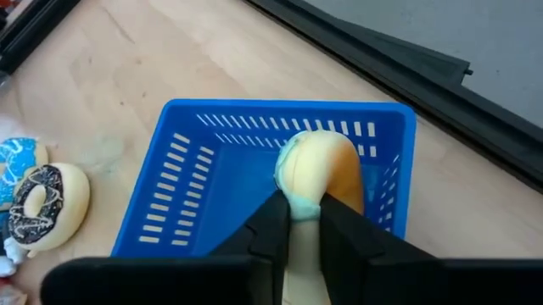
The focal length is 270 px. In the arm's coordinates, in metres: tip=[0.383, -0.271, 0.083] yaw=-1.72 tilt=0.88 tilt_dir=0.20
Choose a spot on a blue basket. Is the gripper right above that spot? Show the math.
Blue basket: at (204, 185)
Going straight down, the gripper lands at: (299, 200)
Error right in the image ≈ -0.092 m
Error up in the image ≈ 0.038 m
Image right, in the arm's axes = (cos(yaw), sin(yaw)) = (cos(-1.72), sin(-1.72)) = (-0.149, -0.989)
Image up, in the arm's axes = (-sin(yaw), cos(yaw)) = (0.989, -0.149)
Move = error right · image right + error up · image up = -0.092 · (-0.149, -0.989) + 0.038 · (0.989, -0.149) = (0.051, 0.085) m
New position = tip + move = (0.383, -0.271) + (0.051, 0.085) = (0.434, -0.186) m
Length of the move = √(0.051² + 0.085²) = 0.099 m
Lined up (within 0.02 m)? 0.099 ≥ 0.02, so no
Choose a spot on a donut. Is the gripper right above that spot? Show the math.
Donut: at (47, 211)
Going straight down, the gripper lands at: (299, 200)
Error right in the image ≈ -0.242 m
Error up in the image ≈ 0.027 m, ignoring height (the point only appears below the landing spot because of the viewpoint)
Image right, in the arm's axes = (cos(yaw), sin(yaw)) = (cos(-1.72), sin(-1.72)) = (-0.149, -0.989)
Image up, in the arm's axes = (-sin(yaw), cos(yaw)) = (0.989, -0.149)
Move = error right · image right + error up · image up = -0.242 · (-0.149, -0.989) + 0.027 · (0.989, -0.149) = (0.063, 0.235) m
New position = tip + move = (0.383, -0.271) + (0.063, 0.235) = (0.446, -0.036) m
Length of the move = √(0.063² + 0.235²) = 0.243 m
Lined up (within 0.02 m)? 0.243 ≥ 0.02, so no
